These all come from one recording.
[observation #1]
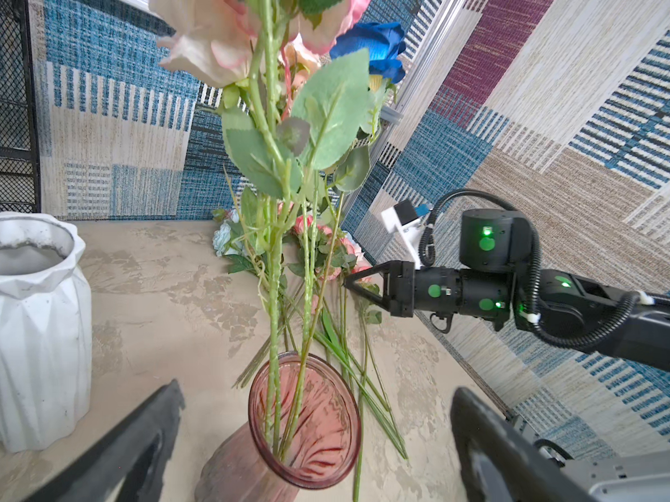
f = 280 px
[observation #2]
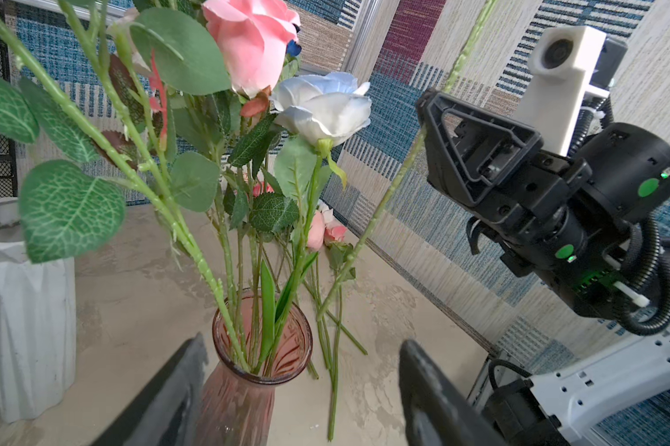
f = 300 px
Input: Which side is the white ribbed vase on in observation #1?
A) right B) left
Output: B) left
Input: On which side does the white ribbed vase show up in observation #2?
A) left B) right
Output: A) left
